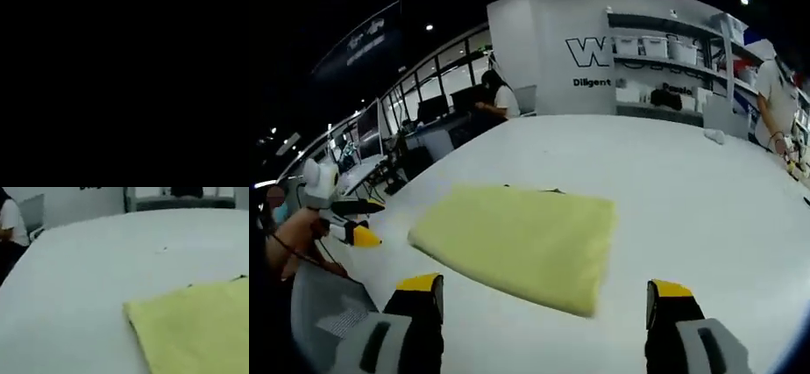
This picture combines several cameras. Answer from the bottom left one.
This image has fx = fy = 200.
Question: Estimate depth: the spot at (126, 309).
Answer: The depth is 13.0 in.

Question: The spot at (57, 209) — depth?
Answer: I'd estimate 96.3 in.

Question: Give an estimate of the distance between the spot at (80, 296) and the folded garment @ (236, 343).
Answer: About 11.4 in apart.

Question: How far away from the viewer does the folded garment @ (236, 343) sit?
Answer: I'd say 9.0 in.

Question: need distance the table @ (68, 288) to the spot at (237, 257)
Answer: They're about 16.3 in apart.

Question: Which is at a greater distance from the camera, the spot at (149, 327) or the spot at (183, 290)?
Answer: The spot at (183, 290) sits farther back.

Question: At what distance from the camera does the spot at (90, 217) appear?
Answer: Maybe 101.6 in.

